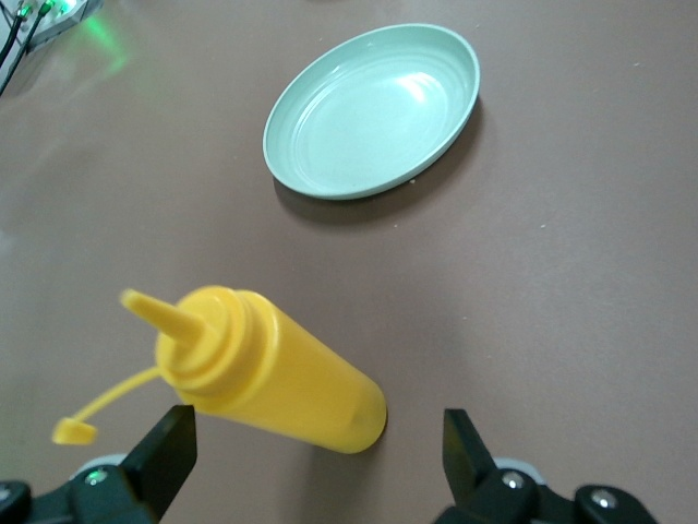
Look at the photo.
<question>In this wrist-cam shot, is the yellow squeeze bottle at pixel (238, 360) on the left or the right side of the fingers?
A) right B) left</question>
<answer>B</answer>
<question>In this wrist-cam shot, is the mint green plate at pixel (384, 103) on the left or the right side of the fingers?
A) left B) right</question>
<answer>B</answer>
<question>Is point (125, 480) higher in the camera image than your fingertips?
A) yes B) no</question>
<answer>B</answer>
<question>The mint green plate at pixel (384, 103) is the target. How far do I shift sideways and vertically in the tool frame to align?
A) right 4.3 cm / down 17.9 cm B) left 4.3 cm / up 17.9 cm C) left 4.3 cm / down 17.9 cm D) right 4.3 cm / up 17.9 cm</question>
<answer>D</answer>
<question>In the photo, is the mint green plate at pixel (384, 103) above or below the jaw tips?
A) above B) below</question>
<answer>A</answer>
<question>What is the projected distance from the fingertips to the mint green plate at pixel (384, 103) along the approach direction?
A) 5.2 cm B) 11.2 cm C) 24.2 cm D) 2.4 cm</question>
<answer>C</answer>
